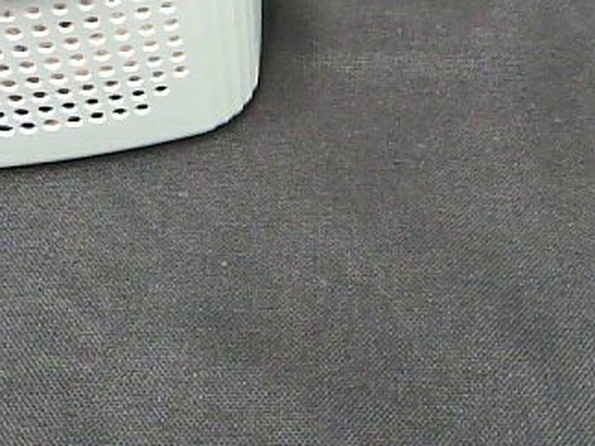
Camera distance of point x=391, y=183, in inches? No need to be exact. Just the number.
17
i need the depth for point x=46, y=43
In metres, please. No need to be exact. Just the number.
0.37
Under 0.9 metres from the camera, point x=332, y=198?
yes
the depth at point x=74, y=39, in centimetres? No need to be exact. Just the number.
37
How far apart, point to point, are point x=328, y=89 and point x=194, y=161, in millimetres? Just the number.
80
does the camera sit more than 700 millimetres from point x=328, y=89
no
